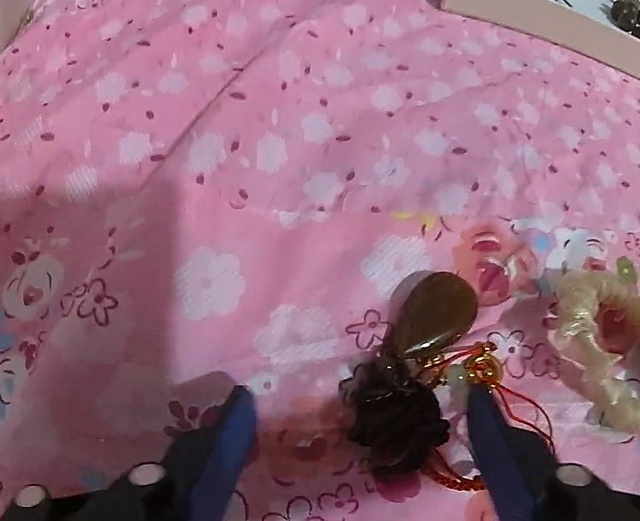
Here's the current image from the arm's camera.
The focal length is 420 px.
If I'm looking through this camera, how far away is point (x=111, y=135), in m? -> 0.161
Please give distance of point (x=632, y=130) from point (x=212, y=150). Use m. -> 0.252
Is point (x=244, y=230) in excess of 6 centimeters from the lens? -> Yes.
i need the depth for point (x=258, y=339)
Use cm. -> 13.7
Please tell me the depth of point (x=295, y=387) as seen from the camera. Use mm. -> 130
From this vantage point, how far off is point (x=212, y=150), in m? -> 0.145
